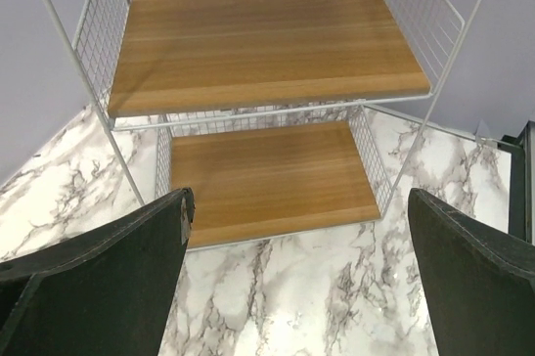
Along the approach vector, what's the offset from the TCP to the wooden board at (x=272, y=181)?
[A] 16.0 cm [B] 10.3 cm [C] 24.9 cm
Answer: C
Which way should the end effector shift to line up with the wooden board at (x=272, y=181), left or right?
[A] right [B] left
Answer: B
